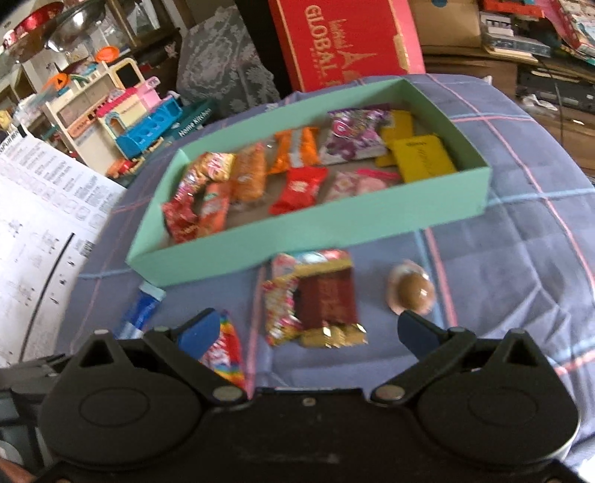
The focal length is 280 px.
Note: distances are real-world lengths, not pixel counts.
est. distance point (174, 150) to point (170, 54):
92.8cm
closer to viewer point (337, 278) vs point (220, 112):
Point (337, 278)
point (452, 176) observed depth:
19.8cm
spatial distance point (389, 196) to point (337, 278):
7.9cm
